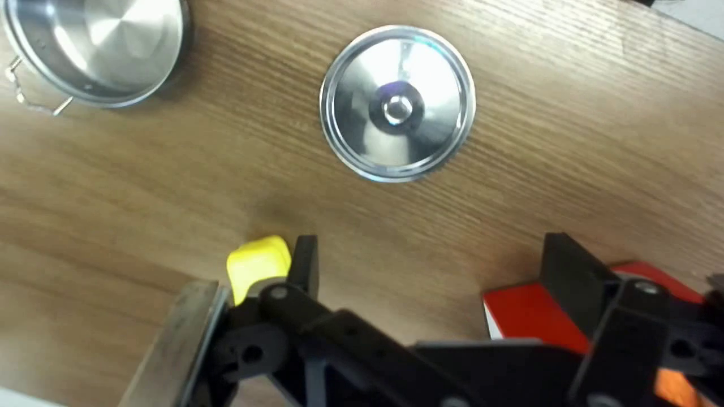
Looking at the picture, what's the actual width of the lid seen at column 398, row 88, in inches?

That'd be about 3.9 in.

